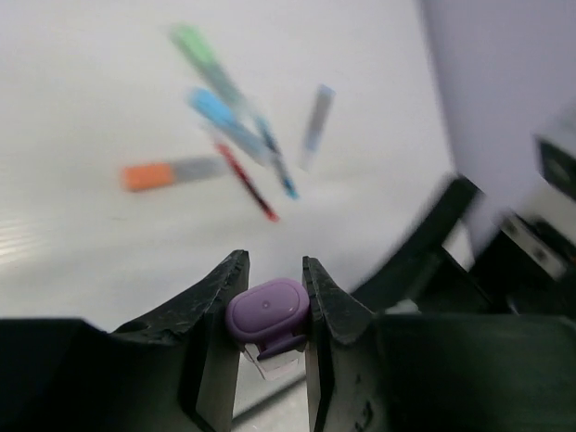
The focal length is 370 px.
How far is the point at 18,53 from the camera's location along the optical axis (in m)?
0.32

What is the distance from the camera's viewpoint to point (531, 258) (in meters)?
0.19

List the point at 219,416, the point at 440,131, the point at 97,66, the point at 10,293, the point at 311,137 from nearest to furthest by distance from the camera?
the point at 219,416 < the point at 10,293 < the point at 97,66 < the point at 311,137 < the point at 440,131

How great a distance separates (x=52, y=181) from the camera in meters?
0.32

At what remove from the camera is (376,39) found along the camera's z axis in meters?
0.65

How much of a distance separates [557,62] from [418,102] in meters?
0.23

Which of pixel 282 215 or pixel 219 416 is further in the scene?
pixel 282 215

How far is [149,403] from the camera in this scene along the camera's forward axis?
5.4cm

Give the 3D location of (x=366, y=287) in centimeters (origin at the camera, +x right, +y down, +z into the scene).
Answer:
(4.8, 4.4, 22.2)

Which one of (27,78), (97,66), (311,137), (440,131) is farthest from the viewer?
(440,131)

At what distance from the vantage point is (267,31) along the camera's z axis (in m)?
0.49

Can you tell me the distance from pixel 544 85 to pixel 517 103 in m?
0.05

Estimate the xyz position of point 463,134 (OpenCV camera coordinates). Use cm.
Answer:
(37.5, -17.3, 77.6)

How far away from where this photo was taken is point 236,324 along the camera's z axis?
97 mm

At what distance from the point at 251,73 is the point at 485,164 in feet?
1.78

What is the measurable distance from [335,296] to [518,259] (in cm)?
15.8

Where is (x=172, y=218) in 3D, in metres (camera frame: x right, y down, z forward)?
(-0.122, 0.002, 0.382)

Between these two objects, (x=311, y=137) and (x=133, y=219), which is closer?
(x=133, y=219)

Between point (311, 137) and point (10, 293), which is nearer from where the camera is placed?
point (10, 293)

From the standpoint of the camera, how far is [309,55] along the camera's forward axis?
0.54m

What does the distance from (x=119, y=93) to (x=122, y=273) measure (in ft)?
0.59

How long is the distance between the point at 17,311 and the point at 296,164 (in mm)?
342

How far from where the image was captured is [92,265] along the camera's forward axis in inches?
13.02
